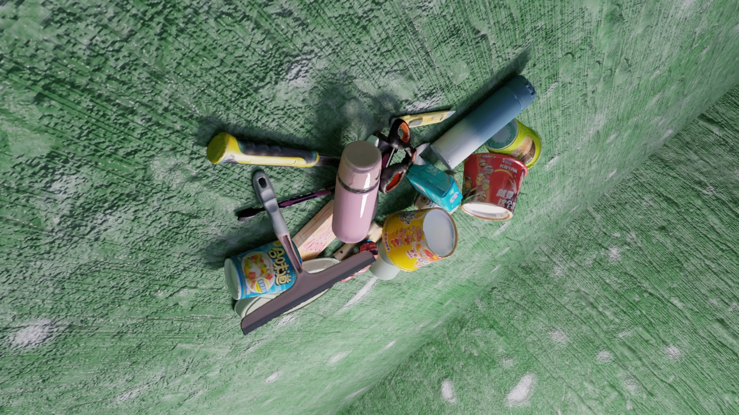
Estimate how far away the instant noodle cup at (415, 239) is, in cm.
113.1
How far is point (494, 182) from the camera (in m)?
1.061
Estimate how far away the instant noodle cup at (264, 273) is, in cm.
88.6
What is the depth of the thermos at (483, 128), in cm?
100.6
